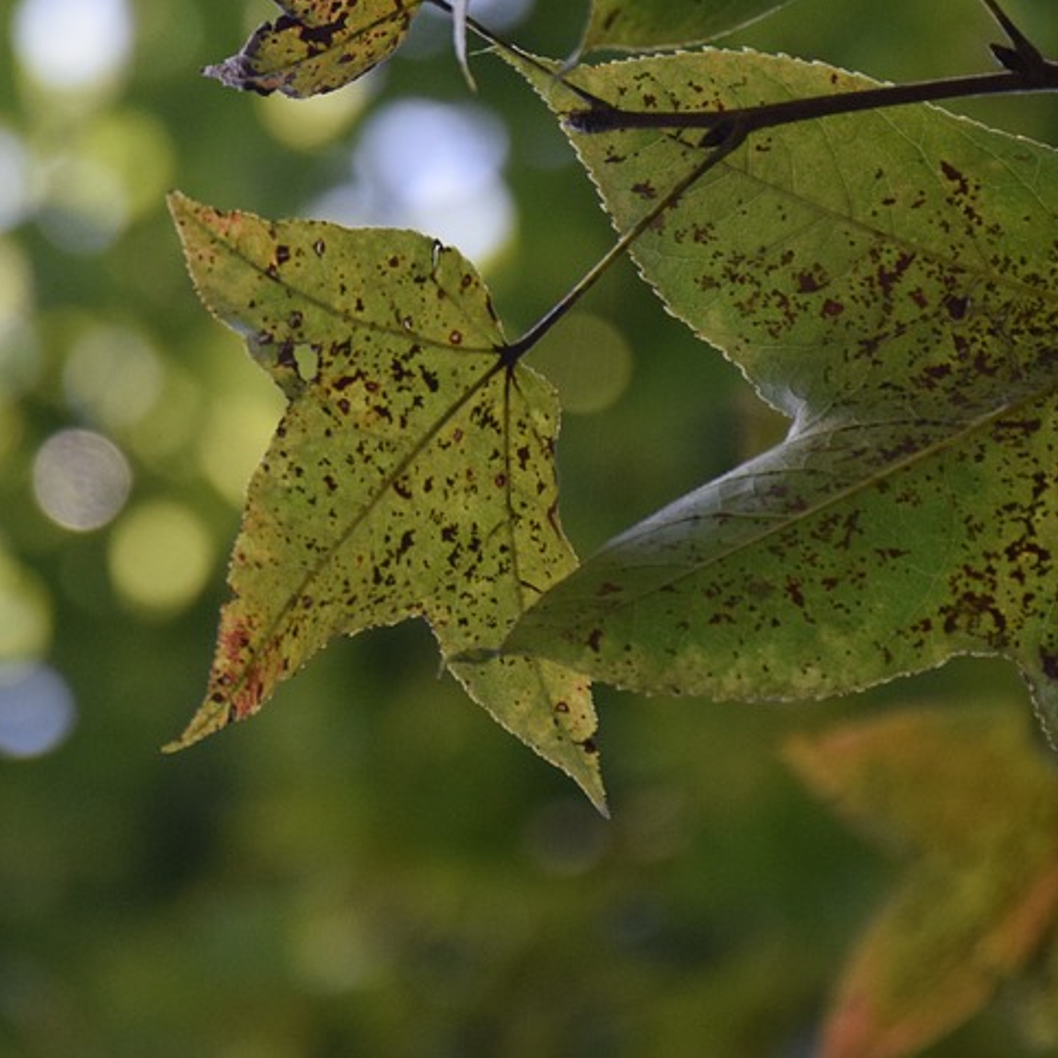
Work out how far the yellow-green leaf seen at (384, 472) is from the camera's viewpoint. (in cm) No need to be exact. Around 29 cm.
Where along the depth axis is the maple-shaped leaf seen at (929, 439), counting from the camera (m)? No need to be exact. Around 0.28 m.
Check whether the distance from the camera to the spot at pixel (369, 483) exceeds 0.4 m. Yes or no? No.
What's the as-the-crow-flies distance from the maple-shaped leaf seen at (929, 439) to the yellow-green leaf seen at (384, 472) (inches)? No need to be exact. Around 2 in.
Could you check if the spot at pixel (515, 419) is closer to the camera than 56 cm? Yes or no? Yes.
